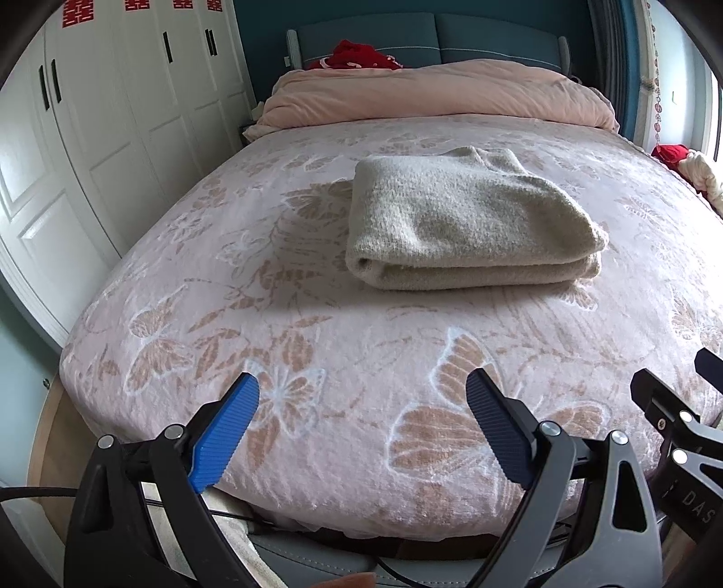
Please compare the spot at 442,277 and the spot at 540,407 and say which is nearer to the camera.
=> spot at 540,407
Which object has the greater depth, the spot at 164,206 or the spot at 227,210?
=> spot at 164,206
Where along the depth axis is the spot at 334,362, counting from the camera? (Unit: mm)
=> 194
